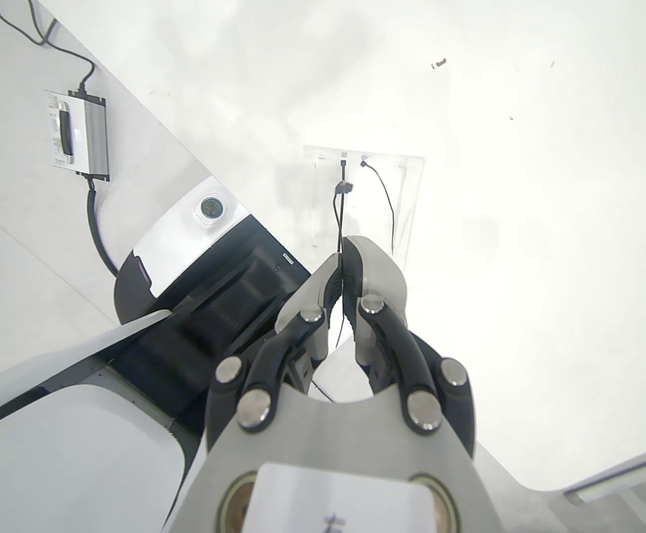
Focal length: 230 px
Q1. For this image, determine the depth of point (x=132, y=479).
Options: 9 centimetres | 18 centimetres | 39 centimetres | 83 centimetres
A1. 18 centimetres

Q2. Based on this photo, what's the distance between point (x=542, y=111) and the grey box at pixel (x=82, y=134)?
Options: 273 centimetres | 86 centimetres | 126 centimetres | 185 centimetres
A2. 126 centimetres

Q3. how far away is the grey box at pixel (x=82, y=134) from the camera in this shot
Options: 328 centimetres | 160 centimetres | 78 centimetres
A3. 78 centimetres

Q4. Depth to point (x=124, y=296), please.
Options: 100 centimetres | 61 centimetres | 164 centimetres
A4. 61 centimetres

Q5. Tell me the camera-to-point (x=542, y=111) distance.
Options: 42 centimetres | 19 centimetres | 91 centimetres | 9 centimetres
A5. 19 centimetres

